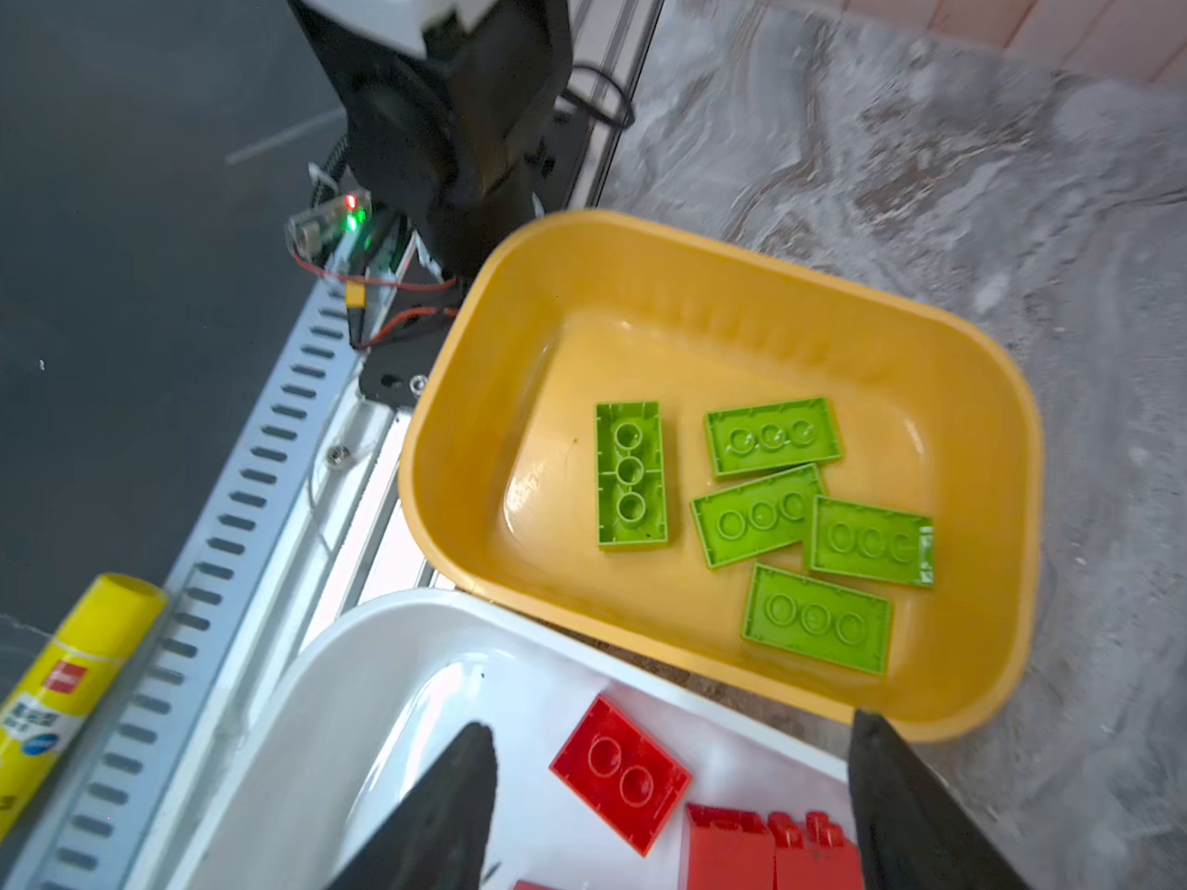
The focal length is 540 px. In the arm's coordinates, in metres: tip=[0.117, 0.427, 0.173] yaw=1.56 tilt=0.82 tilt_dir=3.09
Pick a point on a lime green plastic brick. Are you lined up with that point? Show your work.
Lime green plastic brick: pixel (806, 616)
Going straight down, the gripper lands at: (645, 701)
Offset right in the image ~ 0.075 m
Offset up in the image ~ 0.029 m
Image right, in the arm's axes = (cos(yaw), sin(yaw)) = (cos(1.56), sin(1.56)) = (0.011, 1.000)
Image up, in the arm's axes = (-sin(yaw), cos(yaw)) = (-1.000, 0.011)
Move = offset right * image right + offset up * image up = 0.075 * (0.011, 1.000) + 0.029 * (-1.000, 0.011) = (-0.028, 0.075) m
Goal = tip + move = (0.117, 0.427) + (-0.028, 0.075) = (0.089, 0.502) m
Length of the move = sqrt((-0.028)**2 + 0.075**2) = 0.080 m
Lined up (within 0.02 m)? 0.080 >= 0.02, so no
